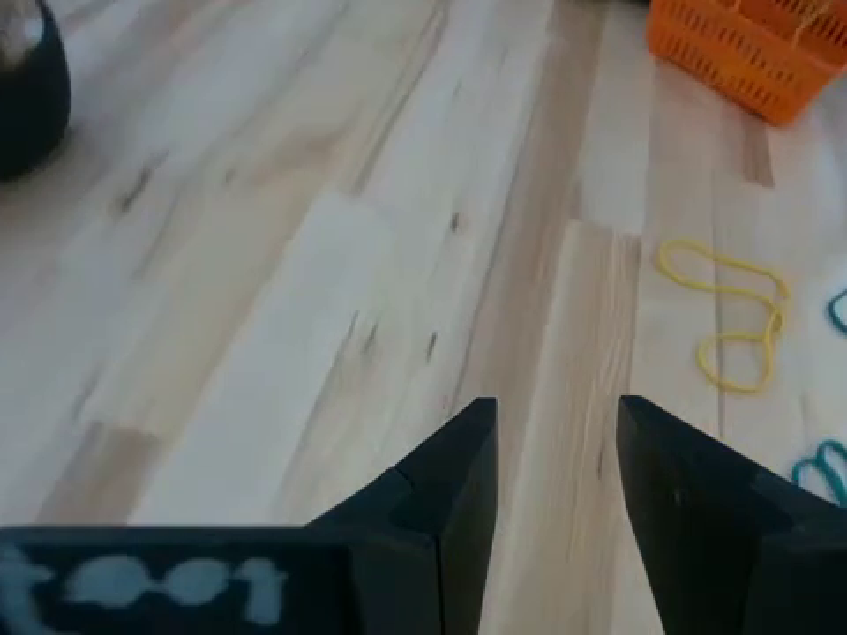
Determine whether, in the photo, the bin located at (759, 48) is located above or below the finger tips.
In the photo, the bin located at (759, 48) is above the finger tips.
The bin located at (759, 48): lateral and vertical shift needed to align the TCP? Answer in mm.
The planar move that aligns the end effector with the bin located at (759, 48) is 159 millimeters right and 100 millimeters up.
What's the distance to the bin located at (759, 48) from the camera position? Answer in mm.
The distance from the camera to the bin located at (759, 48) is 390 millimeters.
